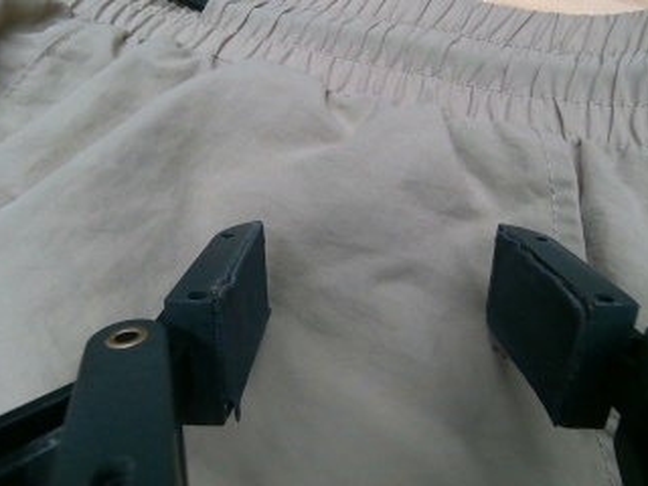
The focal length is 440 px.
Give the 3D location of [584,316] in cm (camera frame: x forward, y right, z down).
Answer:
(6.2, 3.8, 1.1)

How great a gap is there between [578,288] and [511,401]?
0.031 metres

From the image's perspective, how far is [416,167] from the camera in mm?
109

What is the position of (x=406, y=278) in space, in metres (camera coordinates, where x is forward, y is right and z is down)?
(0.096, 0.018, 0.008)

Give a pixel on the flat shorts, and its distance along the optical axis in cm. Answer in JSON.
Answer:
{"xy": [371, 171], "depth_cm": 10.8}

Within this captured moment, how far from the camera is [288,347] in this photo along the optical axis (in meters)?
0.092

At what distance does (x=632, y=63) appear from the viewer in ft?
0.454

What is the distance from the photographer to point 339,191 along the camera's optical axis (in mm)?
104

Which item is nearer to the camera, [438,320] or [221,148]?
[438,320]

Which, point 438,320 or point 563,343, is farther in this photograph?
point 438,320

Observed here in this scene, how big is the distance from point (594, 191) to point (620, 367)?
0.065m

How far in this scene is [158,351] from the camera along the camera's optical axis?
2.42 inches

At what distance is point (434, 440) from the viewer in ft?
0.264

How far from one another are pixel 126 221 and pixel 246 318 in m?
0.046

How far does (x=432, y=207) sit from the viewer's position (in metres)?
0.104

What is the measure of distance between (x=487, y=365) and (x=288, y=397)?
0.040 meters

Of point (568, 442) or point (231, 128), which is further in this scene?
point (231, 128)

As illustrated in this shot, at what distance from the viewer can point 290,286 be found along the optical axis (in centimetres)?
9.7
